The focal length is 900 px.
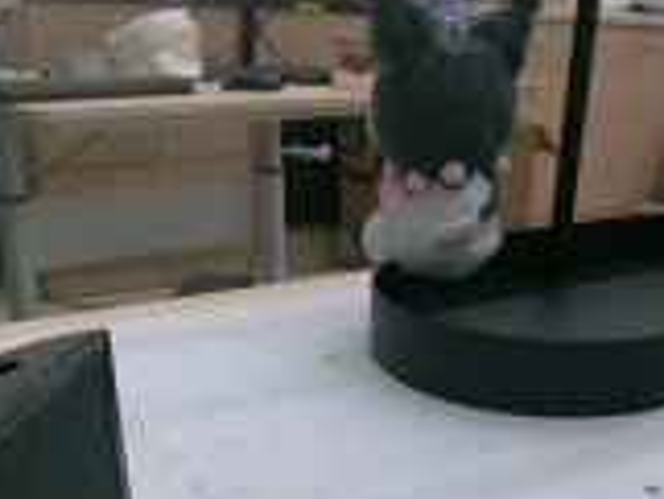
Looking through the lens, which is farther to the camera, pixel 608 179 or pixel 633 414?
pixel 608 179

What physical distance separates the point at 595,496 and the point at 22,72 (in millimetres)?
1593

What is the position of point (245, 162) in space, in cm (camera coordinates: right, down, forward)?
(-18.8, -19.4, 212.2)

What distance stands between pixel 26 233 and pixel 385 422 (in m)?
1.610

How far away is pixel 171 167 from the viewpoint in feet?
7.404

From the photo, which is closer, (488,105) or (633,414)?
(633,414)

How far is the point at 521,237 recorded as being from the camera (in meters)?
0.467

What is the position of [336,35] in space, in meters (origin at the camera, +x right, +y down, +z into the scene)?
(0.020, -0.519, 2.253)

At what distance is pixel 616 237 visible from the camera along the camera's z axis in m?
0.512

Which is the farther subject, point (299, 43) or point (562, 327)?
point (299, 43)

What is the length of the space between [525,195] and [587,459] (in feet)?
7.823

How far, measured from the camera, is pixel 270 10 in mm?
2045

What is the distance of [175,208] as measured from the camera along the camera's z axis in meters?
2.015

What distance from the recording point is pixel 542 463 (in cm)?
28.3

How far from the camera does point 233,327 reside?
424 mm

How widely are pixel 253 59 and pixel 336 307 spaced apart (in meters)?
1.729

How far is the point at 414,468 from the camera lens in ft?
0.932
